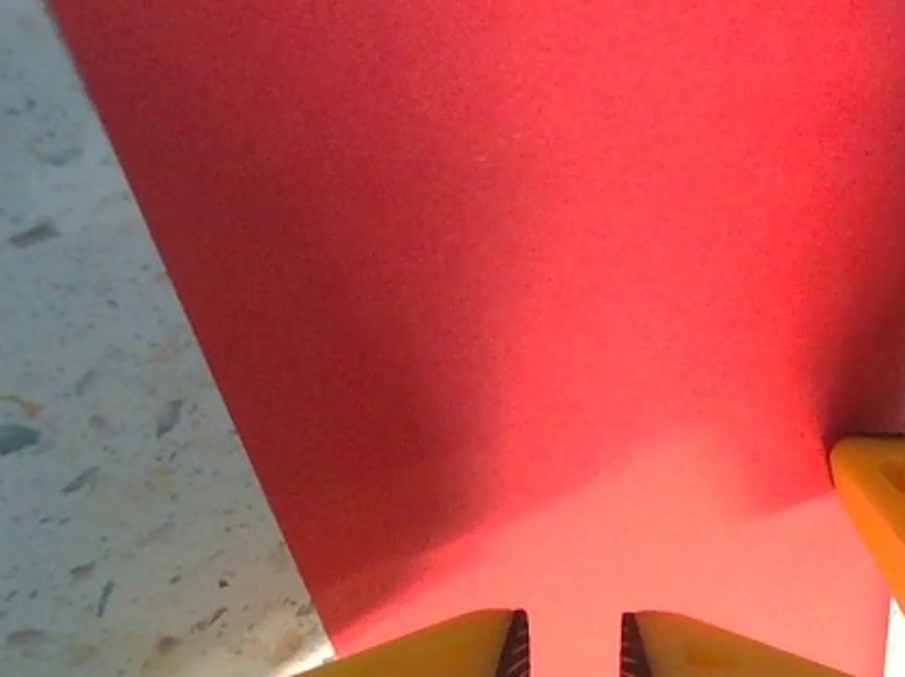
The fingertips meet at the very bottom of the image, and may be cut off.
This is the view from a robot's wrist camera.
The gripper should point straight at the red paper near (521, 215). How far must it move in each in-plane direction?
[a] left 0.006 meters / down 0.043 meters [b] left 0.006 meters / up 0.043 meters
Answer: [b]
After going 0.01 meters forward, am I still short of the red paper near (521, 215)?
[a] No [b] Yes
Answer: [b]
